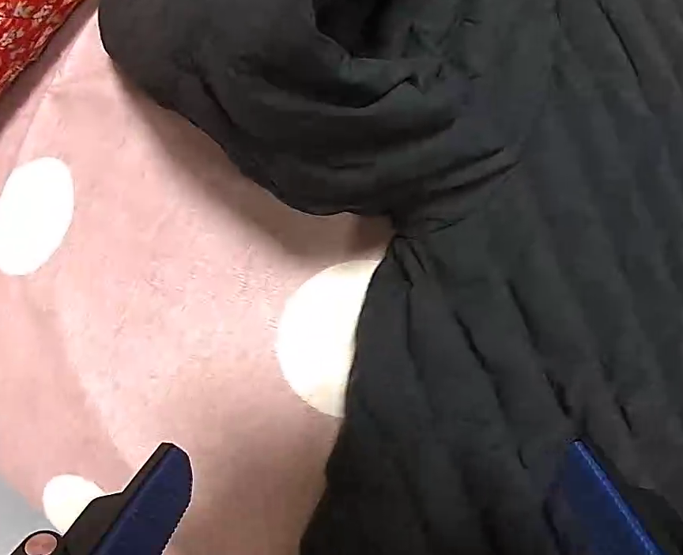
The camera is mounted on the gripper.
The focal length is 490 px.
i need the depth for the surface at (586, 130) 6.9in
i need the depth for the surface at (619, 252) 6.7in
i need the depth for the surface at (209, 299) 8.5in
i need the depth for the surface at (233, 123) 5.4in
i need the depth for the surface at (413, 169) 5.7in
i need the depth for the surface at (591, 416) 6.5in
